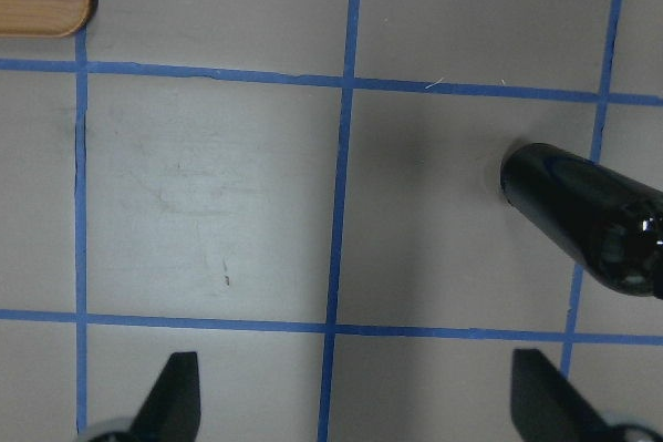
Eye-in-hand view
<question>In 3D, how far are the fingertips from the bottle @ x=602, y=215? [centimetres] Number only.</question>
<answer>24.3</answer>
